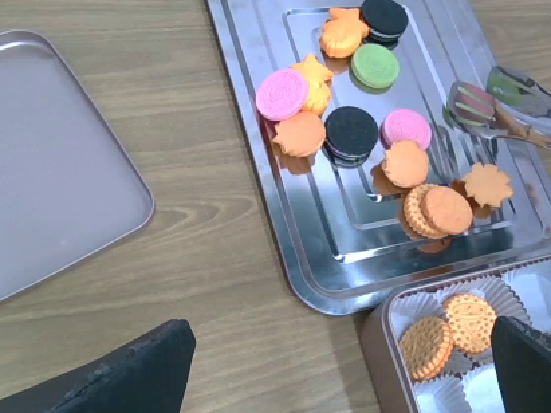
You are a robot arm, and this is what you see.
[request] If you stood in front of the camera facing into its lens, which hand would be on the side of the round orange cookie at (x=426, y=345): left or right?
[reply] left
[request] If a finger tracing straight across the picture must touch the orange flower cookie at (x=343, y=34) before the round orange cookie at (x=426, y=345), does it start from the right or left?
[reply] left
